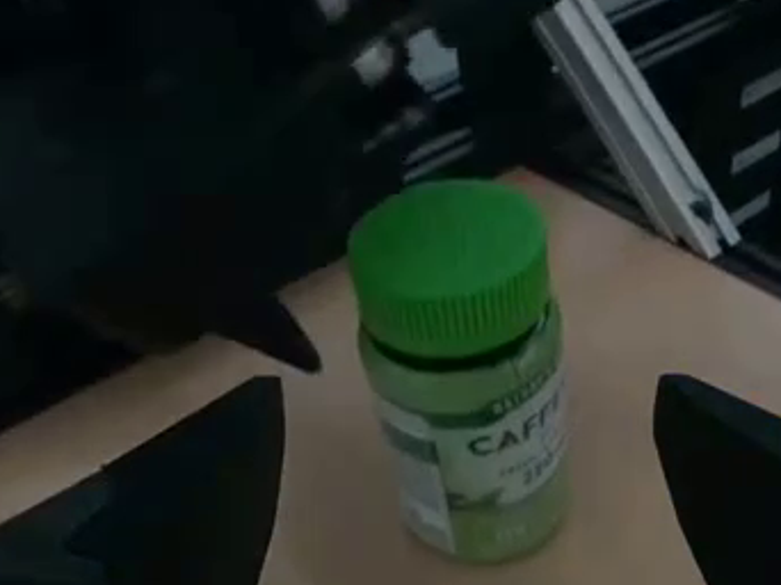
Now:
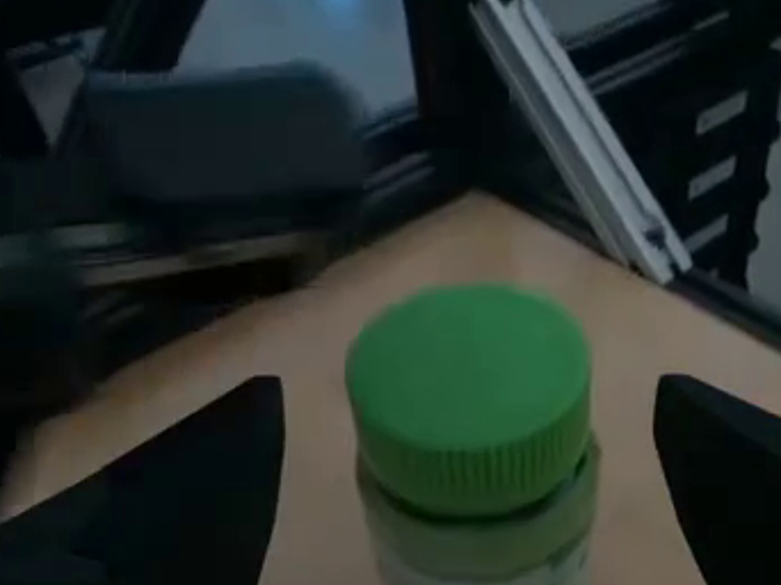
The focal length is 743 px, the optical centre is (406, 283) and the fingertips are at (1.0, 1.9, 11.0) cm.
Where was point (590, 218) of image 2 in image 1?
[635, 192]
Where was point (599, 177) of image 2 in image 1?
[645, 149]
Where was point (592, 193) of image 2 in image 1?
[638, 165]
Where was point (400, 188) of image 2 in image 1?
[439, 165]
